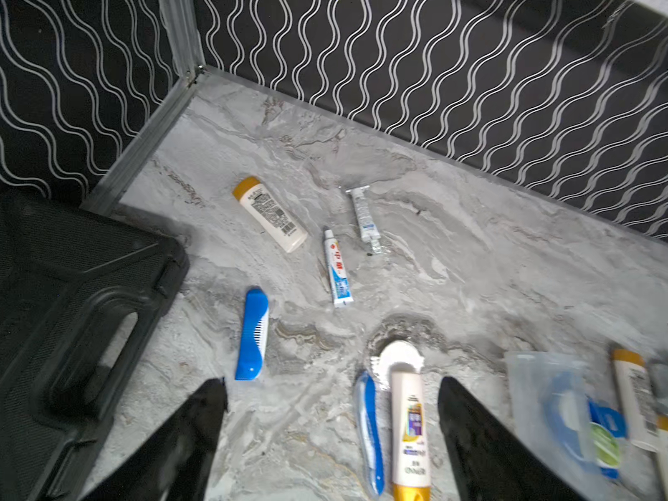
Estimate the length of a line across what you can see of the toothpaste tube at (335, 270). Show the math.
Actual span ~ 10.5 cm
Endpoints: (325, 230), (344, 304)
Apparent span = sqrt((344 - 325)**2 + (304 - 230)**2) = 76 px
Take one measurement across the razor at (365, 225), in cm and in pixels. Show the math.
Actual span ~ 10.0 cm
Endpoints: (357, 187), (371, 250)
Apparent span = sqrt((371 - 357)**2 + (250 - 187)**2) = 65 px
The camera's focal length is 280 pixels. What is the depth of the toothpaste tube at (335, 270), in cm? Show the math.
Depth = focal length * actual span / apparent span = 280 * 10.5 / 76 = 38.7 cm
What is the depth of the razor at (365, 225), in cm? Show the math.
Depth = focal length * actual span / apparent span = 280 * 10.0 / 65 = 43.1 cm
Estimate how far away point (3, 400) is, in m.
0.216
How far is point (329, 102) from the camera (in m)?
0.542
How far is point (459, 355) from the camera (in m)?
0.391
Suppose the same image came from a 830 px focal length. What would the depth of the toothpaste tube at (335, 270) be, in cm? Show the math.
Depth = focal length * actual span / apparent span = 830 * 10.5 / 76 = 114.7 cm
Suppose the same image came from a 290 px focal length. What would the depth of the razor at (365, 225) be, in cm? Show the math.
Depth = focal length * actual span / apparent span = 290 * 10.0 / 65 = 44.6 cm
